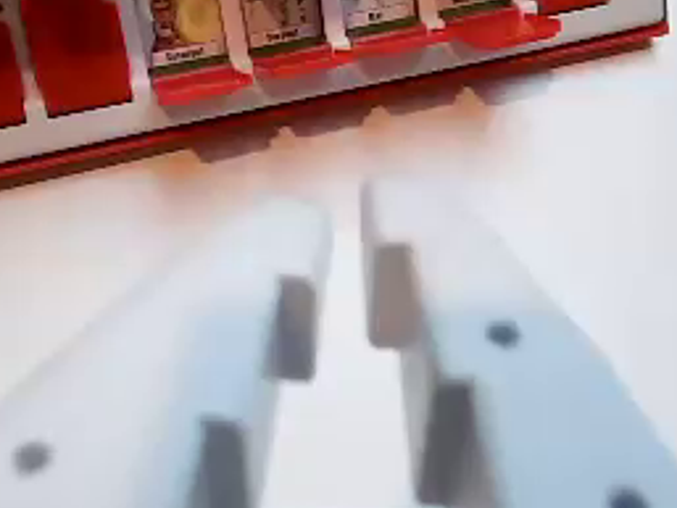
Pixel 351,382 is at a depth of 0.259 meters.
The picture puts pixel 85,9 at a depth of 0.252 meters.
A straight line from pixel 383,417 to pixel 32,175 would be 0.126 meters long.
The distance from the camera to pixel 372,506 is 0.246 meters.
